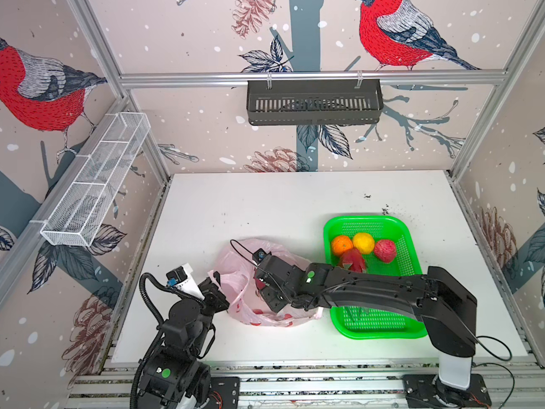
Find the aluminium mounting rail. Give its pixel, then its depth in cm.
(87, 391), 76.6 cm
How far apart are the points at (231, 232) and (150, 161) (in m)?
0.465
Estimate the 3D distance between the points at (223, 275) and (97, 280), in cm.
38.8
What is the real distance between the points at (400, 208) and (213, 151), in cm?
75.7
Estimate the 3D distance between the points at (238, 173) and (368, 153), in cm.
54.4
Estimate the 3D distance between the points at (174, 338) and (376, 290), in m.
0.381
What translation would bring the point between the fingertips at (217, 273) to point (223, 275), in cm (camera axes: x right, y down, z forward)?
1.4, 0.8, 0.5
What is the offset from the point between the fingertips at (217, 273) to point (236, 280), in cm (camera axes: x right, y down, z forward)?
4.7, 2.0, 0.8
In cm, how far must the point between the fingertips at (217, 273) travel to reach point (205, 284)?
7.7
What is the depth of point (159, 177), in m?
1.262
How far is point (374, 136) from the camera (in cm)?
118.0
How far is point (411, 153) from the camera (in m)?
1.233
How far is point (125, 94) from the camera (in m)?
0.981
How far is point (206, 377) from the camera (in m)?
0.661
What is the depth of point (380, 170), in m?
1.290
